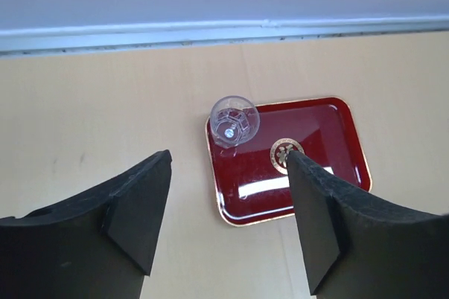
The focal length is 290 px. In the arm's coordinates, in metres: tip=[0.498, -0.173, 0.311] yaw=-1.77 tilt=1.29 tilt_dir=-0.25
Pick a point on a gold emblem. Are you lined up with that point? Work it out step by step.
Gold emblem: pixel (284, 146)
Where the gripper would land, going straight down: (197, 214)
Offset right in the picture: about 0.131 m
Offset up in the picture: about 0.106 m
Picture right, in the arm's axes = (cos(yaw), sin(yaw)) = (cos(-1.77), sin(-1.77)) = (-0.198, -0.980)
Picture up, in the arm's axes = (-sin(yaw), cos(yaw)) = (0.980, -0.198)
Move = offset right * picture right + offset up * picture up = 0.131 * (-0.198, -0.980) + 0.106 * (0.980, -0.198) = (0.078, -0.149) m
Goal = tip + move = (0.498, -0.173) + (0.078, -0.149) = (0.576, -0.322) m
Length of the move = sqrt(0.078^2 + (-0.149)^2) = 0.168 m
Lined up (within 0.02 m)? 0.168 >= 0.02, so no
